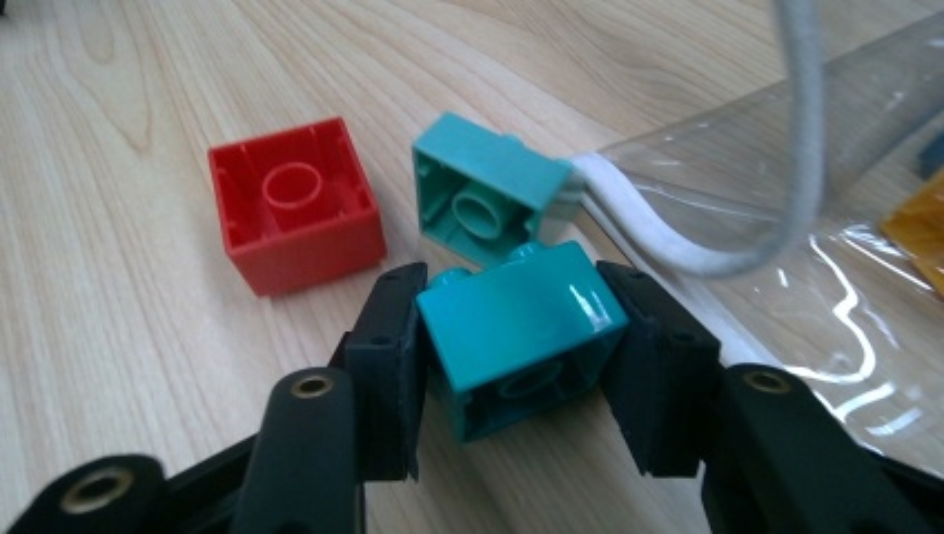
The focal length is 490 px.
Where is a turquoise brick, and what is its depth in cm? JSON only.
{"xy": [526, 321], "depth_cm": 7.4}
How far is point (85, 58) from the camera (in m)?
0.162
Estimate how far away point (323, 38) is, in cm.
17.1
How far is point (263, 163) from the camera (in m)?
0.114
